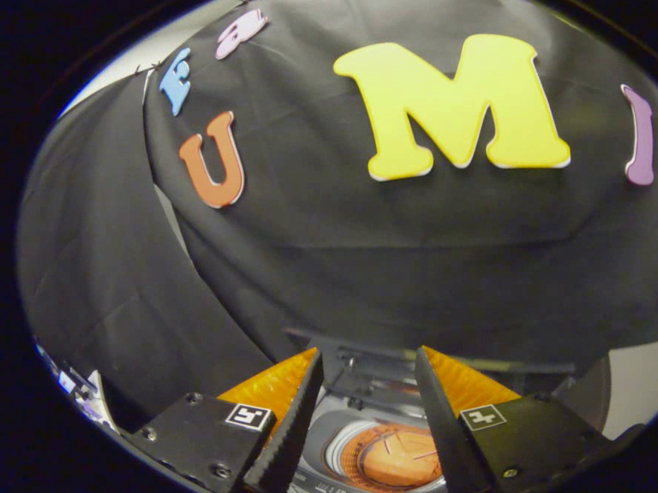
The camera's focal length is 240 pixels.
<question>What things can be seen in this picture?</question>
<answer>There are colourful letters, a dark cloth behind them, two gripper fingers and a round orange object at the bottom.</answer>
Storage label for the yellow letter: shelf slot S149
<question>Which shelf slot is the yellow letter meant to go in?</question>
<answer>The yellow letter should go in shelf slot S149.</answer>
<question>How far back from the lens is the point at (391, 267)?</question>
<answer>54.0 cm.</answer>
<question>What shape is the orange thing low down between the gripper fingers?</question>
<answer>It looks round.</answer>
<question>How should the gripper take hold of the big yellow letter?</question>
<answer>Gently, by its edges.</answer>
